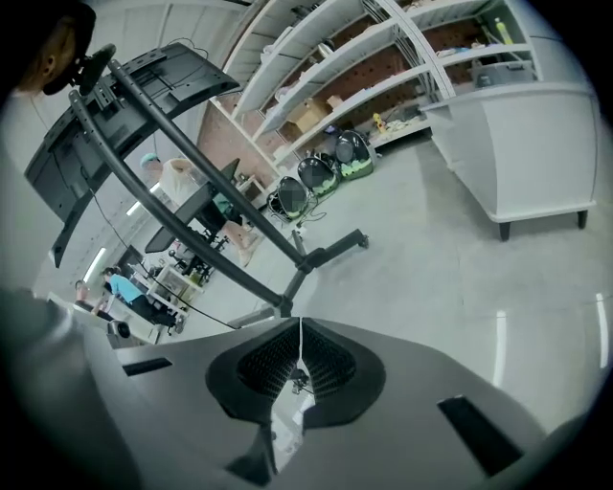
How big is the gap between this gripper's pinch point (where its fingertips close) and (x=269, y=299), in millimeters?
456

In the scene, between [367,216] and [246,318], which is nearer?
[246,318]

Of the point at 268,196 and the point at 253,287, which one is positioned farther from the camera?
the point at 268,196

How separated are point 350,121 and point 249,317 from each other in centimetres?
219.7

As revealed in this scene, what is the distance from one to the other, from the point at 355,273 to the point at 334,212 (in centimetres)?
60.5

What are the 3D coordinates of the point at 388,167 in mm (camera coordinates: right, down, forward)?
(704, -661, 1019)

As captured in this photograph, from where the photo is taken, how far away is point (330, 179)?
129.5cm

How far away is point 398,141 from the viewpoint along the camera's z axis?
125.6 centimetres

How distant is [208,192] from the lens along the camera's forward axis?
520mm

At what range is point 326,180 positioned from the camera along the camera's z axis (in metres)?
1.30

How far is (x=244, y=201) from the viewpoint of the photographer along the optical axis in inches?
18.42

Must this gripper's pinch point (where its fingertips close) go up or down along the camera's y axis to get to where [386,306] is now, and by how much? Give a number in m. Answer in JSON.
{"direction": "down", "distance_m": 0.137}

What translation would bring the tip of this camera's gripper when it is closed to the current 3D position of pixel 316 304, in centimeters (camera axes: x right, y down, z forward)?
(6.5, 19.4, 49.3)

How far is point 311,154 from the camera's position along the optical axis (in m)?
1.33

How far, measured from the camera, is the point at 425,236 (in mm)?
464

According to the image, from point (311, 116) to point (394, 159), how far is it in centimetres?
86.1

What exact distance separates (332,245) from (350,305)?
0.828 feet

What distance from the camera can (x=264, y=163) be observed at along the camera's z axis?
8.544 feet

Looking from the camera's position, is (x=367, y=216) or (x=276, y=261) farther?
(x=276, y=261)

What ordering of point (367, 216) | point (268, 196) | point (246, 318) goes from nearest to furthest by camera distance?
point (246, 318) < point (367, 216) < point (268, 196)

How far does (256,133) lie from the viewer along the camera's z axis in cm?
149.8

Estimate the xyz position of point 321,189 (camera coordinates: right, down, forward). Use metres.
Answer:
(0.179, -0.568, 1.368)

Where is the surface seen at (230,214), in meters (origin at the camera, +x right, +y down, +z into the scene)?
(-1.375, -0.611, 2.576)

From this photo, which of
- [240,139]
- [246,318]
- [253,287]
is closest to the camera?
[253,287]

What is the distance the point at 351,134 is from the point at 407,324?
1378mm

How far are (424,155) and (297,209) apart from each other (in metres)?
1.18

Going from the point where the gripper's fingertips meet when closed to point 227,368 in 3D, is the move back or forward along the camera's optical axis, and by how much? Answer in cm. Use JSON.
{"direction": "back", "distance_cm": 5.4}
